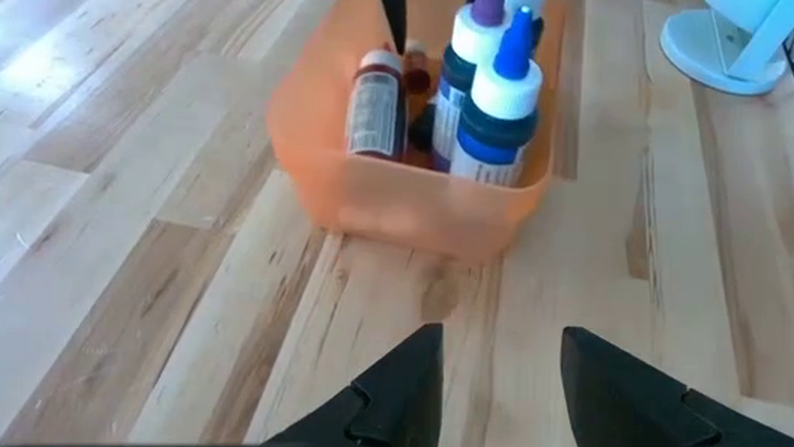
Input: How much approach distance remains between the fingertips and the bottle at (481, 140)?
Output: Still 12.2 cm.
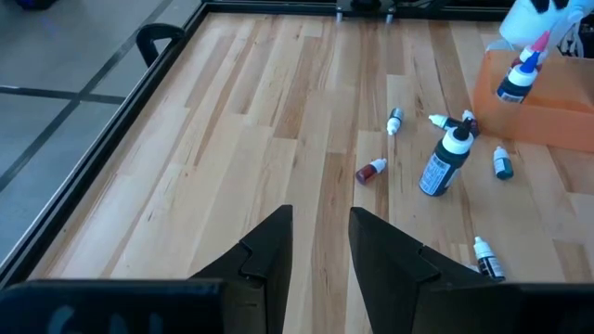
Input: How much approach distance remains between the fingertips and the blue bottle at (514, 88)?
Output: Still 29.4 cm.
